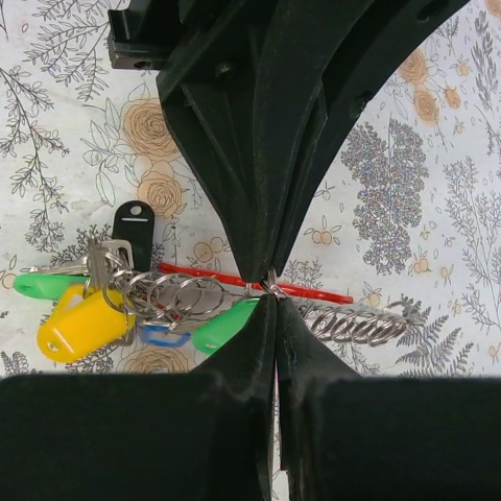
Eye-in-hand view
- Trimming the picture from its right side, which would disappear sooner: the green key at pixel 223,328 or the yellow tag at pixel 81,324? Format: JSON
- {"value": "the green key"}
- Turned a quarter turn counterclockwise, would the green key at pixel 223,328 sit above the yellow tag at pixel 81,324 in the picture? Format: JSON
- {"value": "yes"}
